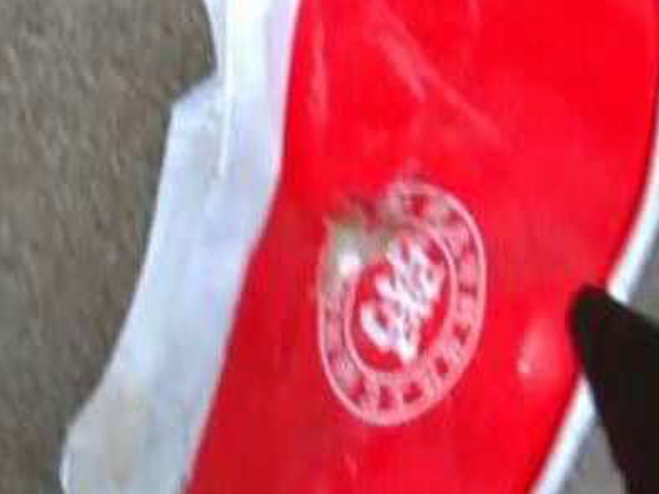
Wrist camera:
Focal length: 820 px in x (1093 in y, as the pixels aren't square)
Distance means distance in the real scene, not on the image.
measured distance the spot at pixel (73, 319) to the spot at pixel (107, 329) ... 0.01 m
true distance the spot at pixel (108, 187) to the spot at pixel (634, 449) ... 0.13 m
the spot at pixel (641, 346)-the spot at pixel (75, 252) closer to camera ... the spot at pixel (641, 346)
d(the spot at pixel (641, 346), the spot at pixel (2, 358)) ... 0.15 m
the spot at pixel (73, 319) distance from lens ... 0.20 m
